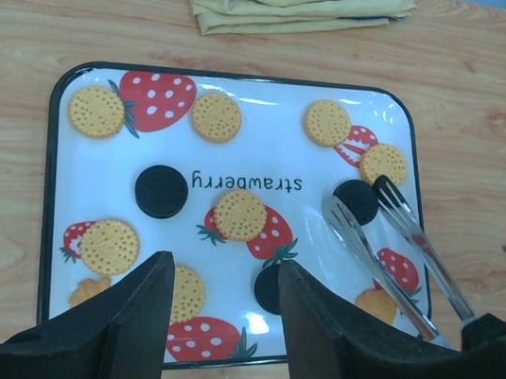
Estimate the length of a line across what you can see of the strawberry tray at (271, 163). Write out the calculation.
Physical size: about 27.2 cm
Opposite edges: (219, 365), (243, 75)
Size in the image = sqrt((243 - 219)^2 + (365 - 75)^2) = 291 px
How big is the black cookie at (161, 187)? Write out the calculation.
Physical size: about 4.7 cm
Opposite edges: (161, 165), (161, 217)
Size in the image = 217 - 165 = 52 px
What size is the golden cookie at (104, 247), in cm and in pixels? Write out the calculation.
Physical size: about 4.9 cm
Opposite edges: (79, 247), (138, 247)
Size in the image = 138 - 79 = 59 px
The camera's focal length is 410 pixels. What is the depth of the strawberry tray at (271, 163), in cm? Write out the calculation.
Distance from the camera = focal length * physical size / size in the image = 410 * 27.2 / 291 = 38.3 cm
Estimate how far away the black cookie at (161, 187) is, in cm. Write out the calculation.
Distance from the camera = focal length * physical size / size in the image = 410 * 4.7 / 52 = 37.1 cm
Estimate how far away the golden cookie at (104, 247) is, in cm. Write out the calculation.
Distance from the camera = focal length * physical size / size in the image = 410 * 4.9 / 59 = 34.1 cm
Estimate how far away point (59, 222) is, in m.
0.344
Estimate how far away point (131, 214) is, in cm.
35.9
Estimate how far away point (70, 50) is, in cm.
37.6
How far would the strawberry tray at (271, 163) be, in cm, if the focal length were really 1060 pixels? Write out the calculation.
Distance from the camera = focal length * physical size / size in the image = 1060 * 27.2 / 291 = 99.1 cm
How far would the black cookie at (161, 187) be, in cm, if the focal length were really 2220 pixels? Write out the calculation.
Distance from the camera = focal length * physical size / size in the image = 2220 * 4.7 / 52 = 200.7 cm
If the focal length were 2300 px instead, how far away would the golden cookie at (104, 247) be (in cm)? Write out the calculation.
Distance from the camera = focal length * physical size / size in the image = 2300 * 4.9 / 59 = 191.0 cm
